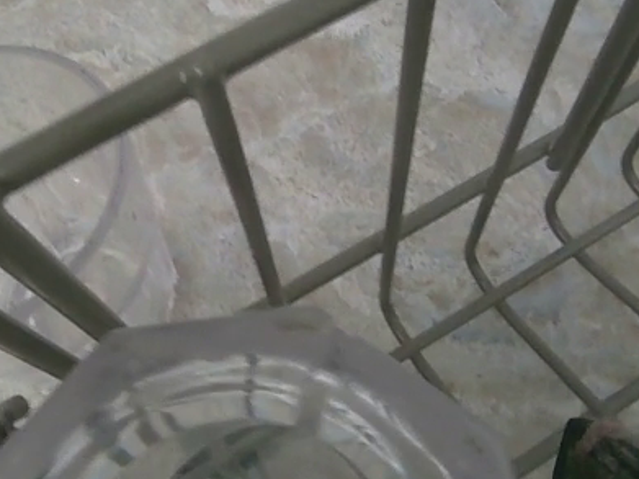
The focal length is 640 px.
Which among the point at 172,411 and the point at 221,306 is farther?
the point at 221,306

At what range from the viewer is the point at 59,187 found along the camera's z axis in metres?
0.249

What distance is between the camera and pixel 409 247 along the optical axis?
0.765ft

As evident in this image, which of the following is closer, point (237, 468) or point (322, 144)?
point (237, 468)

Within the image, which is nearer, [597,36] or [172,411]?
[172,411]

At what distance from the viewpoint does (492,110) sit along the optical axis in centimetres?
25.9

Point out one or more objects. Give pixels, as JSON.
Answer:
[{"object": "large grey wire dish rack", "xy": [232, 79]}, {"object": "clear colourless faceted cup", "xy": [249, 452]}]

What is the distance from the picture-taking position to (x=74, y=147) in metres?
0.067

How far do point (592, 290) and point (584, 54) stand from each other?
0.341 feet

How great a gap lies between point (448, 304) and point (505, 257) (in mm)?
28

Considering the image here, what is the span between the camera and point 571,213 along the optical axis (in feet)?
0.779

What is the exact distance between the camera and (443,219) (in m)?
0.238

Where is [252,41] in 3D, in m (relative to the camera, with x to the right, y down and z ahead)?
(-0.008, -0.022, 0.070)

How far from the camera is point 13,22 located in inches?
11.44

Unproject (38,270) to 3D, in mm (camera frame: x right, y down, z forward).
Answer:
(-34, 4, 76)

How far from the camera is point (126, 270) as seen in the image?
224 millimetres

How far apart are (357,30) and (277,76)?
42 millimetres

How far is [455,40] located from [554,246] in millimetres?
100
